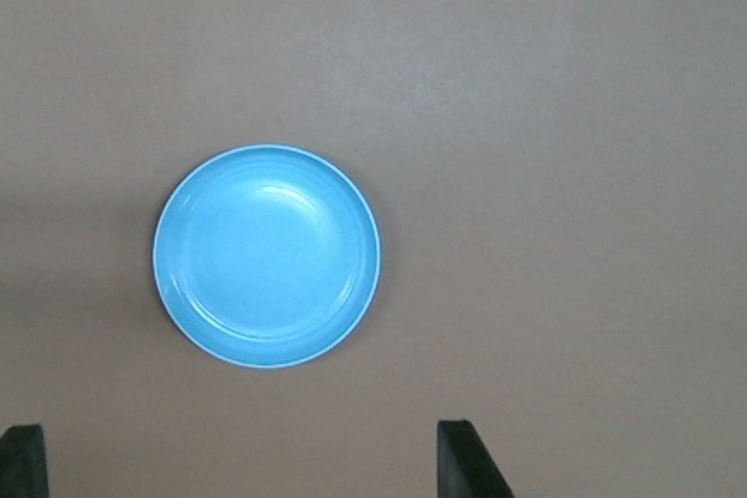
[request] how far ahead of the gripper tips is the blue plate seen at (268, 258) along its axis
[reply] 16.9 in.
